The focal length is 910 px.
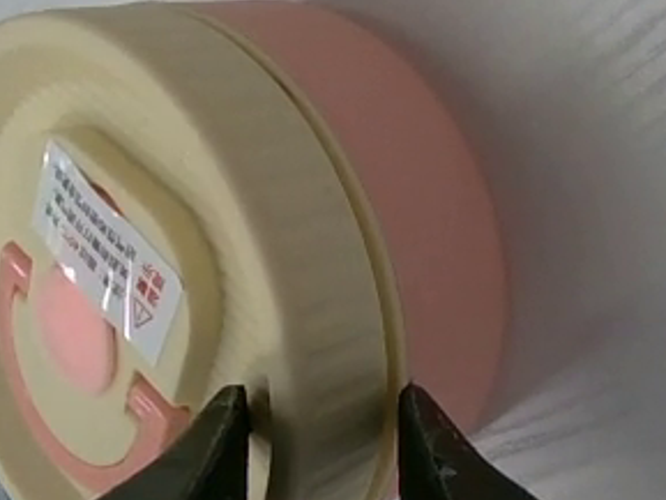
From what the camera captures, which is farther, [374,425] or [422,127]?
[422,127]

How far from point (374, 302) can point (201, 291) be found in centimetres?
2.7

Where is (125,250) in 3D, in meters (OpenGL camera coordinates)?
(-0.034, 0.000, -0.147)

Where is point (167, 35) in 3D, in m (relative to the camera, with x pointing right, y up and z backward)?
(-0.026, 0.034, -0.145)

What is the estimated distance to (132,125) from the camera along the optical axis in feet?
0.471

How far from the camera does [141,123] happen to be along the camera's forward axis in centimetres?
14.1

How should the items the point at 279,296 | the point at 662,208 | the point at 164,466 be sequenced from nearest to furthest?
the point at 164,466, the point at 279,296, the point at 662,208

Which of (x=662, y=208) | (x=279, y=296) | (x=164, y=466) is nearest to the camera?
(x=164, y=466)

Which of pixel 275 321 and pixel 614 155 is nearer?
pixel 275 321

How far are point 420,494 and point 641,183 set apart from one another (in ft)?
0.236

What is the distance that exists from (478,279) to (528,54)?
0.139ft

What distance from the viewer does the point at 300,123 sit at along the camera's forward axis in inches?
5.74

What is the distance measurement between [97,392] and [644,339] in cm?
9.9

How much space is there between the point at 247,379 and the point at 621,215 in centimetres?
7.2

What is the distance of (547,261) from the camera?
0.565 feet

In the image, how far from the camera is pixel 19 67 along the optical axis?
16.2 centimetres

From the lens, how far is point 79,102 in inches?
6.06

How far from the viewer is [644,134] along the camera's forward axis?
15.3 centimetres

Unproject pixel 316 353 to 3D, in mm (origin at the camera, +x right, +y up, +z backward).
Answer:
(-2, -16, -135)

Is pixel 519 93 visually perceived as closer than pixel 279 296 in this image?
No

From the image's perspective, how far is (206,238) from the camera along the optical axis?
0.459ft

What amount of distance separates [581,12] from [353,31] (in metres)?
0.046

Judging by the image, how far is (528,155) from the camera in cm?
16.9
